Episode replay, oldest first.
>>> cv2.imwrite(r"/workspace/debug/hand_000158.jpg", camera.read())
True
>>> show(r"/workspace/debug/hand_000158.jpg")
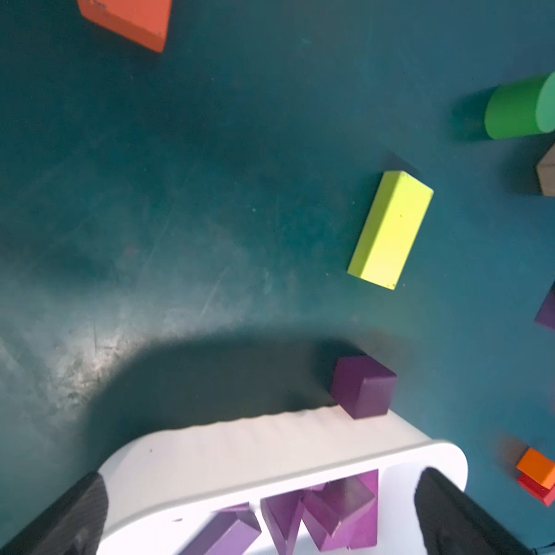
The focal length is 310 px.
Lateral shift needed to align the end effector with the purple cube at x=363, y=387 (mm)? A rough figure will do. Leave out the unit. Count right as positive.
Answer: +65
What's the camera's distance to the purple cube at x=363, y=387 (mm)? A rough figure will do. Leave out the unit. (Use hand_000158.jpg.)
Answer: 197
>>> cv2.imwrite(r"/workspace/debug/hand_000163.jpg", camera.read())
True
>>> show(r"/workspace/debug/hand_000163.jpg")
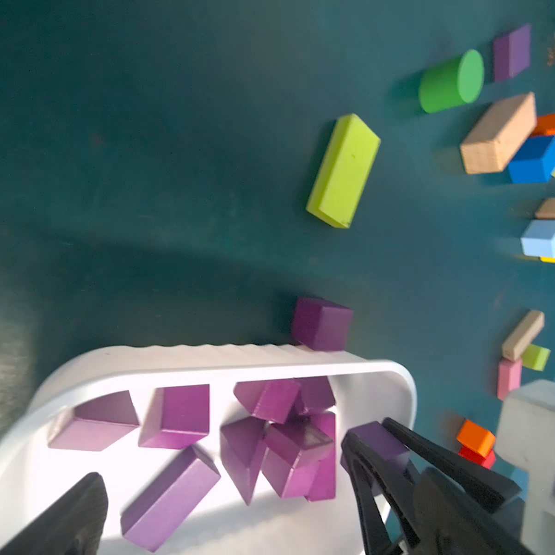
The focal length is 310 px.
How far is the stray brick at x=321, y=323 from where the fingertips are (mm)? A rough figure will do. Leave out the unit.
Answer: 124
